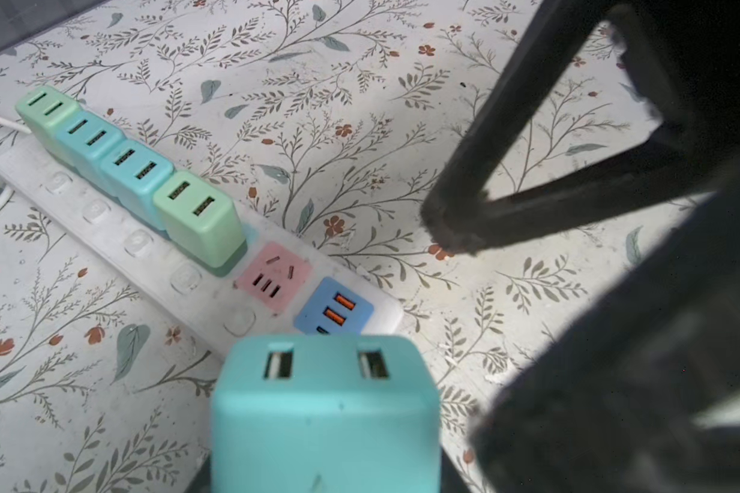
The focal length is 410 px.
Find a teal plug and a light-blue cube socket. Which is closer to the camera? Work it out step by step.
Teal plug: pixel (44, 109), depth ~ 25.4 cm
Light-blue cube socket: pixel (324, 406), depth ~ 6.7 cm
Comparison: 6.7 < 25.4
Answer: light-blue cube socket
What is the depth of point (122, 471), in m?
0.214
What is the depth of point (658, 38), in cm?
8.6
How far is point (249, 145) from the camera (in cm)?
33.4
